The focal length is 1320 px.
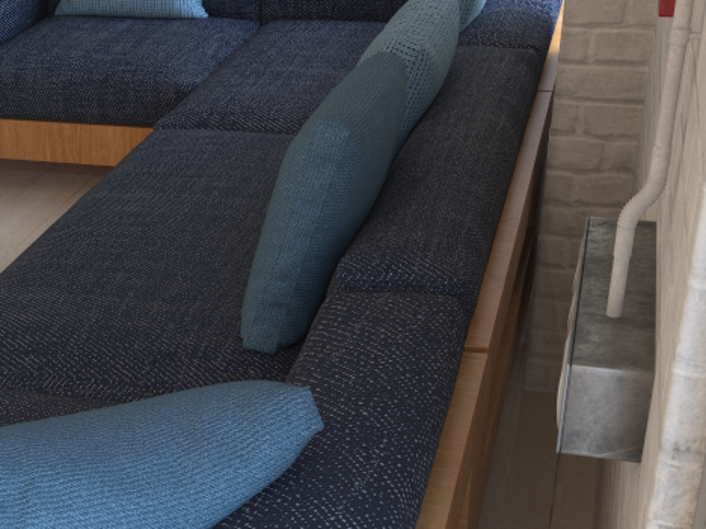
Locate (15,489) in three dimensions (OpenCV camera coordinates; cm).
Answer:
(-36, 24, 135)

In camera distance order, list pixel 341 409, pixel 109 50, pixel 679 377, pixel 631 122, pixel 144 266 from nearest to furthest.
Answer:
pixel 679 377
pixel 341 409
pixel 144 266
pixel 631 122
pixel 109 50

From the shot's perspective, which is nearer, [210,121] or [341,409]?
[341,409]

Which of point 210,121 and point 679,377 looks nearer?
point 679,377

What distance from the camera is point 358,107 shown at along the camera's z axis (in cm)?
224

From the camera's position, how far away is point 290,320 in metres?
2.25

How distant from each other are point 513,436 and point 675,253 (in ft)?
5.52

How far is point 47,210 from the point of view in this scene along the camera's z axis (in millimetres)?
4067

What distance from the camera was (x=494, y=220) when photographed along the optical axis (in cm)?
237

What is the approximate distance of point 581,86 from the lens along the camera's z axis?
2772mm

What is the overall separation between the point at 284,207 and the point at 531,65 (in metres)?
1.19

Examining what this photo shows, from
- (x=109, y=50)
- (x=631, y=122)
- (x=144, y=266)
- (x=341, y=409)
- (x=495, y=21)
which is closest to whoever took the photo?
(x=341, y=409)

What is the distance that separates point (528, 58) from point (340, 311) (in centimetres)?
146

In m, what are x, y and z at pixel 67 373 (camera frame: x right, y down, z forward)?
(-0.49, 0.19, 2.24)

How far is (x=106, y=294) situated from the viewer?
8.01 ft

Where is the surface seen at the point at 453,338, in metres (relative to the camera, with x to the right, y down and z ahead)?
(0.14, 0.11, 1.88)

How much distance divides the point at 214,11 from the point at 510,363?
2.27 meters

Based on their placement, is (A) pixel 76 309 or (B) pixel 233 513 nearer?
(B) pixel 233 513

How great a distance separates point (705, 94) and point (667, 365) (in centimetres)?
22

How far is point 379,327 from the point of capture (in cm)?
184

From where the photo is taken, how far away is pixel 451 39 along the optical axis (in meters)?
3.02

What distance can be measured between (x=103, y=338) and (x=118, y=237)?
0.46m

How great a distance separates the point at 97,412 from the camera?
1.52 meters
